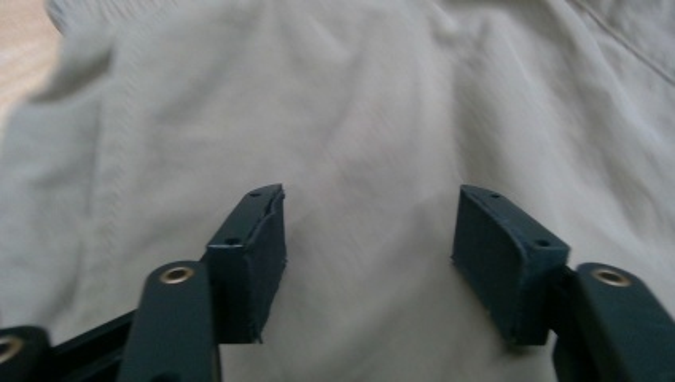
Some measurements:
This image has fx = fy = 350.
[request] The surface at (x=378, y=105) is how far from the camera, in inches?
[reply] 6.0 inches
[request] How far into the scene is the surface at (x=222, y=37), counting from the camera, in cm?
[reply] 14.4 centimeters
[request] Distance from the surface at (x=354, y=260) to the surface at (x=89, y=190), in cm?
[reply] 9.6 centimeters
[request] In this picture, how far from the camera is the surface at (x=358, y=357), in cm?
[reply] 9.4 centimeters
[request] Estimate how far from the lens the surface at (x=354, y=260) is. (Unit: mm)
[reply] 111 millimeters
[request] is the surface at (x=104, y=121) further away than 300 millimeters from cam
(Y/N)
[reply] N
